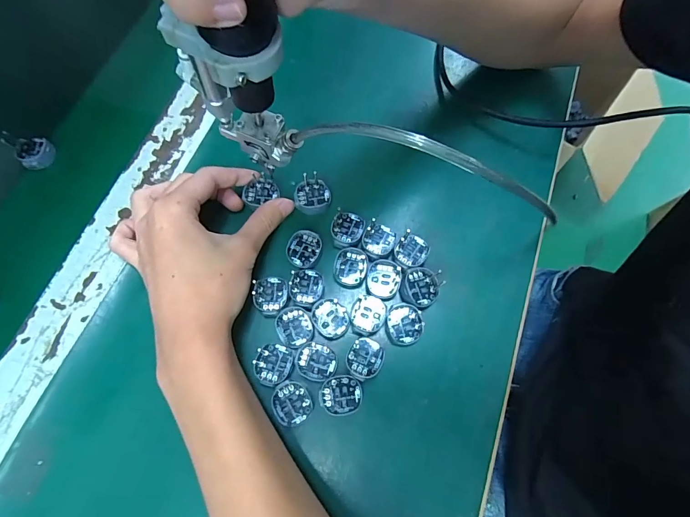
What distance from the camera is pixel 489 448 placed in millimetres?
238

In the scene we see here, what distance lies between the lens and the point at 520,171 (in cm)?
30.9

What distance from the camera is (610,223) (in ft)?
3.728

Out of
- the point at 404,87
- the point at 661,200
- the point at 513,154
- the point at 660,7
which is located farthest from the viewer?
the point at 661,200

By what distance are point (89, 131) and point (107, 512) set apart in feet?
1.016

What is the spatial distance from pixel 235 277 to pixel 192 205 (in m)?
0.056

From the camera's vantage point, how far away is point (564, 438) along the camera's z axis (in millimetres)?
331

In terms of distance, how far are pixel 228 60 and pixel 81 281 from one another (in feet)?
0.725

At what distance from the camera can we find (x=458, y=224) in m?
0.293

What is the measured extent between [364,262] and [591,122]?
199 millimetres

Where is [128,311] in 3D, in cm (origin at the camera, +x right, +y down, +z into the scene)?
(-16.1, 3.9, 27.0)

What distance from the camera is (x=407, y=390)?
0.826 feet

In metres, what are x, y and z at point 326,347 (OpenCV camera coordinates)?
(-0.013, 0.062, 0.254)

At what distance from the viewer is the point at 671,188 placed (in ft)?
3.441

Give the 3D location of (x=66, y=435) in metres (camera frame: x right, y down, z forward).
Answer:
(-0.183, 0.116, 0.239)

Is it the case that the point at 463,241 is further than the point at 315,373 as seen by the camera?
Yes

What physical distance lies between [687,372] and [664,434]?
0.136ft

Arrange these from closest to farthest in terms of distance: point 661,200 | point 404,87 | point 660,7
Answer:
1. point 660,7
2. point 404,87
3. point 661,200

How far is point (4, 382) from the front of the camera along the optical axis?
0.254 m

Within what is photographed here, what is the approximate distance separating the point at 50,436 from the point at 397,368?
232mm

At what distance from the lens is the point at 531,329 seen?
0.424m

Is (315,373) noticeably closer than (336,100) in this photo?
Yes
